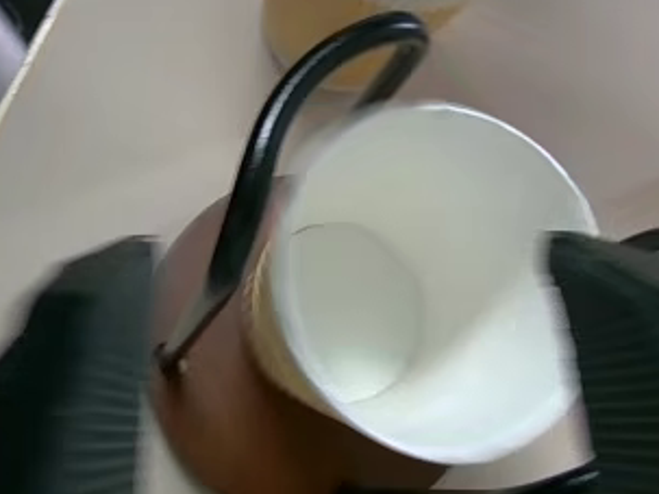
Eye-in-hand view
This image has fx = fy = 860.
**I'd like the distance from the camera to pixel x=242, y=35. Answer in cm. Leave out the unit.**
29.3

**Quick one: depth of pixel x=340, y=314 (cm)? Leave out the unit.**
26.6

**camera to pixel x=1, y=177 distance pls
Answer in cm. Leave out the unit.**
25.6

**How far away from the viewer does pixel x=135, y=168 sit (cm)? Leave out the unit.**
26.9

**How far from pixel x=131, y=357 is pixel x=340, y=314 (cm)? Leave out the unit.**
18.0

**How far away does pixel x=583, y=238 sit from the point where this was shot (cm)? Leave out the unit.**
10.7

